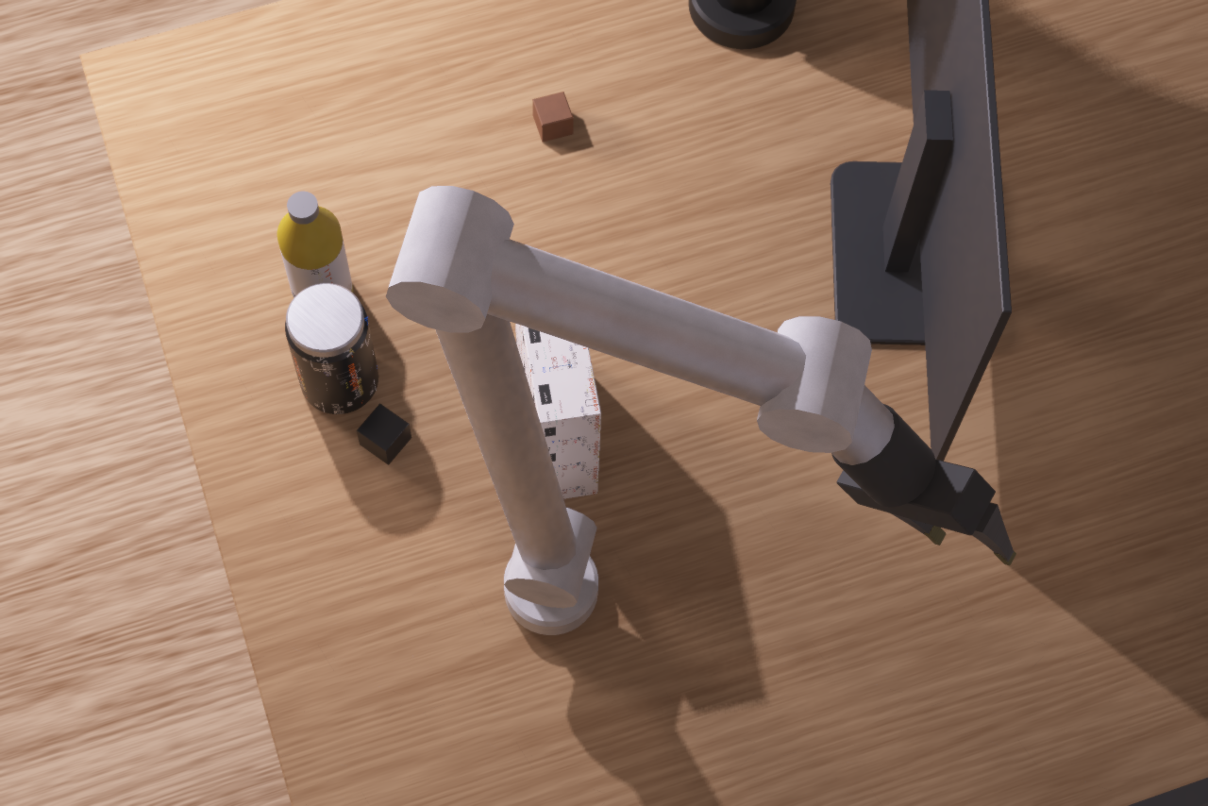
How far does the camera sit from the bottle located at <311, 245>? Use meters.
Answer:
Approx. 2.00 meters
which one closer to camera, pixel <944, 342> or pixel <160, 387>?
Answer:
Pixel <944, 342>
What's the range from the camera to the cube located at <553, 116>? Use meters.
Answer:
Approx. 2.20 meters
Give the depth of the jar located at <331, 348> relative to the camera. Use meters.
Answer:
Approx. 1.95 meters
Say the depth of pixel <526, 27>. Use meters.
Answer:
Approx. 2.28 meters
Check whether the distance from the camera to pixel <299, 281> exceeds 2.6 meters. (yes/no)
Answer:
No
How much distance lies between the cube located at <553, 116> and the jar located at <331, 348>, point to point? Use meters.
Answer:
Approx. 0.41 meters
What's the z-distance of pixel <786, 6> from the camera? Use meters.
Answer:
Approx. 2.26 meters
